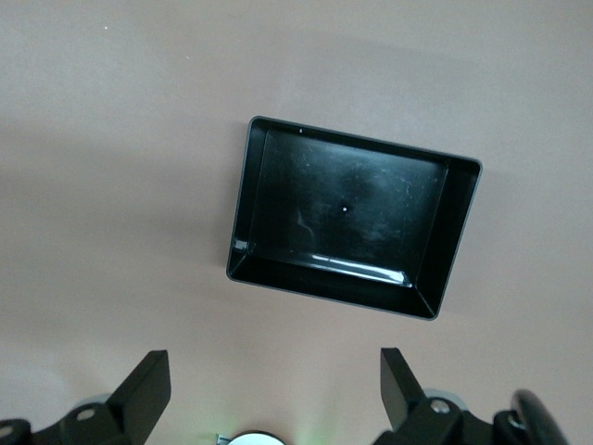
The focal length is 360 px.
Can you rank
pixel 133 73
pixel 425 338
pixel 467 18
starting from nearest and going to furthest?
pixel 467 18 < pixel 133 73 < pixel 425 338

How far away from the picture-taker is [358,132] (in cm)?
57.7

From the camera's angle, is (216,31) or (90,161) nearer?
(216,31)

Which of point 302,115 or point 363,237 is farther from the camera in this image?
point 363,237

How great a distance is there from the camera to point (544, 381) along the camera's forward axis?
0.642 m

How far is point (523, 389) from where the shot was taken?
645mm

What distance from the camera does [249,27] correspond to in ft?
1.821

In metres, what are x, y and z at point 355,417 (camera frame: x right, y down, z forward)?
(0.109, 0.374, 0.689)

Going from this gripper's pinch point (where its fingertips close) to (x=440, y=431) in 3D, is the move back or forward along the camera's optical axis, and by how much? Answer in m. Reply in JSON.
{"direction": "back", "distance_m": 0.071}

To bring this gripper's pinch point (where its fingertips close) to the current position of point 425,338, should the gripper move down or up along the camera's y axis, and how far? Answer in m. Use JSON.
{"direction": "down", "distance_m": 0.148}

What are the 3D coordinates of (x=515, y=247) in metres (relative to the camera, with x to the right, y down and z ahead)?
(0.364, 0.039, 0.598)

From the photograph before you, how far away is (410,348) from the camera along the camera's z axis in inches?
25.66

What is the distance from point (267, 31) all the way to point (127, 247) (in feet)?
1.453

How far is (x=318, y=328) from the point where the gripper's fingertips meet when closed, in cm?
51.3

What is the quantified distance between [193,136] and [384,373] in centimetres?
54.5

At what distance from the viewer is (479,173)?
48.6cm

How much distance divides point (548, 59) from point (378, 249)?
385 millimetres

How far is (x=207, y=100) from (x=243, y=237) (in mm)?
232

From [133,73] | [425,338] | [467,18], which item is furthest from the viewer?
[425,338]

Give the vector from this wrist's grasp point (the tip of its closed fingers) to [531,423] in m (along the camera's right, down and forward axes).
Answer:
(0.073, -0.006, -0.069)

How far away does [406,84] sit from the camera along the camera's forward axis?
1.824ft

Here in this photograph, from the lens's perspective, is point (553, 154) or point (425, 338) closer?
point (553, 154)

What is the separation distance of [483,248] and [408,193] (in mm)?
161

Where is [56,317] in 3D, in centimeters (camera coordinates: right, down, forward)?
(-47.2, 18.2, 69.1)

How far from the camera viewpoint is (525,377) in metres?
0.644

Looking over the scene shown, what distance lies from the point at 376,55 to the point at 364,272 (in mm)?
354

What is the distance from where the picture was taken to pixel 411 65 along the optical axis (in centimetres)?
54.9
